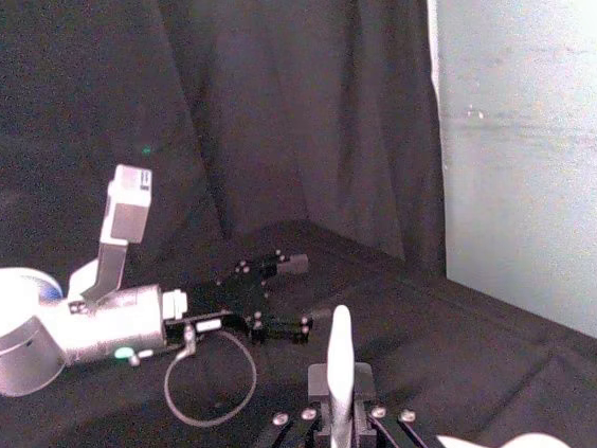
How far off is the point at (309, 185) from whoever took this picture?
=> Somewhere near 92.9 cm.
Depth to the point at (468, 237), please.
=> 92.7 cm or so.
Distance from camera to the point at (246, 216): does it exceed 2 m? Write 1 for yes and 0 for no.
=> 0
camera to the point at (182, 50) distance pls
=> Close to 73.0 cm.
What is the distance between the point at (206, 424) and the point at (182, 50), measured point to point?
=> They're about 60.6 cm apart.
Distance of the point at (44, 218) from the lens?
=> 73.1 cm from the camera.
